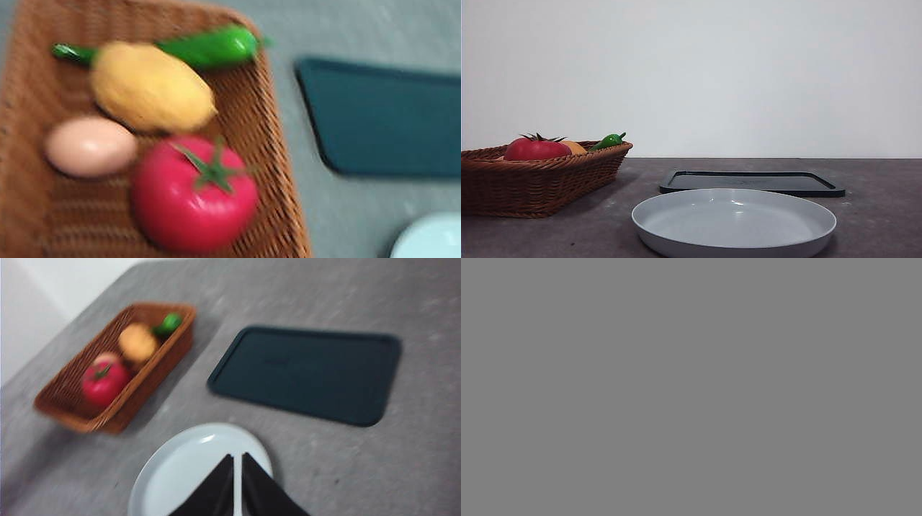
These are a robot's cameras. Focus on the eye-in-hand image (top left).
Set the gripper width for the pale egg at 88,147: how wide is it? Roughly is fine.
4 centimeters.

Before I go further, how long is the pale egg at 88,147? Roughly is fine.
6 centimeters.

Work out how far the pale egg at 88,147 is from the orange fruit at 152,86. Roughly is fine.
6 centimeters.

